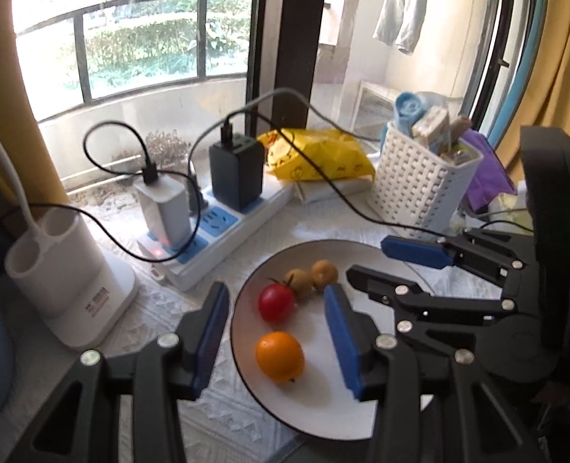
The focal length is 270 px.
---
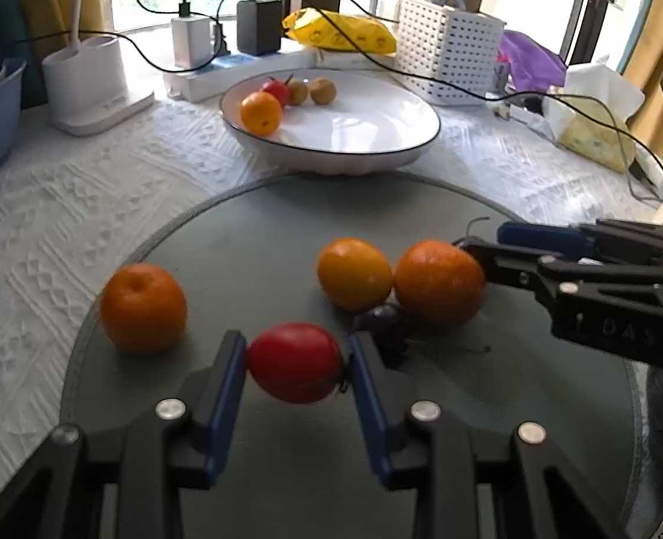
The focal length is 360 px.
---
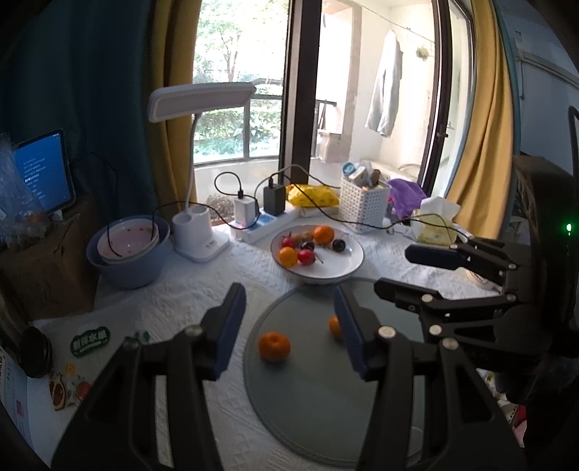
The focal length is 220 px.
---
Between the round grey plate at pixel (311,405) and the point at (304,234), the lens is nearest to the round grey plate at pixel (311,405).
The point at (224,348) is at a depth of 3 in.
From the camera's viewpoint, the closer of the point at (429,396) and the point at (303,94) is the point at (429,396).
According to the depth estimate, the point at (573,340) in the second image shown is 4 in from the camera.
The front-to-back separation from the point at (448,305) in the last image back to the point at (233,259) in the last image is 12 in.
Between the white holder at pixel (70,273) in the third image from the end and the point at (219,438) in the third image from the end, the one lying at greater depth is the white holder at pixel (70,273) in the third image from the end.
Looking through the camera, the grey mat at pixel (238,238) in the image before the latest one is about 8 in away.
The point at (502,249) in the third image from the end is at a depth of 6 in.
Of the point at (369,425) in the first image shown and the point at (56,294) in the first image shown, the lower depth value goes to the point at (369,425) in the first image shown.
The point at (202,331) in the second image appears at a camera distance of 6 in.
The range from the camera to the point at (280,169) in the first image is 12 in.
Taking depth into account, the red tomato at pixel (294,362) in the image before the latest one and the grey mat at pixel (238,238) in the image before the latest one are 4 in apart.
